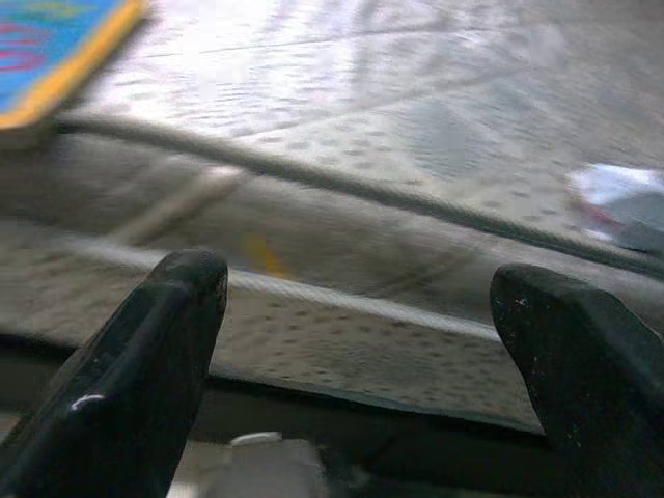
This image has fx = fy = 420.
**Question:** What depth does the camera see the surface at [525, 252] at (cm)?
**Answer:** 24.9 cm

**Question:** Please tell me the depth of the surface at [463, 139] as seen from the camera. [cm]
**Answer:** 30.1 cm

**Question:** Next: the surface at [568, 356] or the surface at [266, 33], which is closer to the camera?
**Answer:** The surface at [568, 356]

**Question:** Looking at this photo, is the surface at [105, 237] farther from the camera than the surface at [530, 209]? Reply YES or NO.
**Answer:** NO

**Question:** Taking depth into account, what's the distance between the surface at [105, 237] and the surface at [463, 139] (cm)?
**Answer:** 23.8 cm

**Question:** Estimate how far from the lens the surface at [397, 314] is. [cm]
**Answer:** 25.3 cm

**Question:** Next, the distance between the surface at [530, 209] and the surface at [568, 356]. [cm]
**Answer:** 21.4 cm

